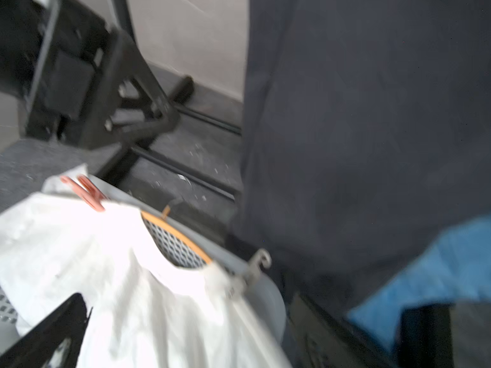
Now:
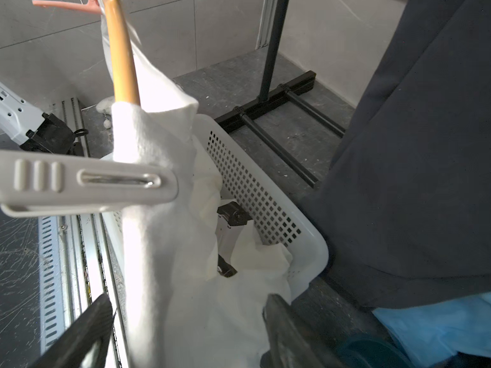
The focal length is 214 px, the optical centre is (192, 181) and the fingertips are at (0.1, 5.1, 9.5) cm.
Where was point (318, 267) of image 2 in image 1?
[281, 315]
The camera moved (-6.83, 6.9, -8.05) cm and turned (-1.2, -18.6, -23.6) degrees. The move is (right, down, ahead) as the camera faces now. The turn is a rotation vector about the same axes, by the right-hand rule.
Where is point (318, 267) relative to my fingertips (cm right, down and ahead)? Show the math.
Match in image 1: (281, 315)
Lens distortion: small
Without the rotation = (281, 315) rotated by (1.2, 18.6, 23.6) degrees = (297, 373)
Parallax in y = 373 − 267 = 106 px
Pixels from centre = 373 − 181 = 192 px
Depth = (focal length × move down − pixels from centre × move ahead) / parallax = (214 × 6.9 − 192 × (-8.05)) / 106 = (1476.6 − (-1545.6)) / 106 = 3022.2 / 106 = 28.5 cm
Right of the camera ≈ 16.8 cm
Down from the camera ≈ 10.8 cm
From the fingertips = (right, down, depth) − fingertips = (16.8, 10.8, 28.5) − (0.1, 5.1, 9.5) = (16.7, 5.7, 19.0) cm
Between the fingers? no
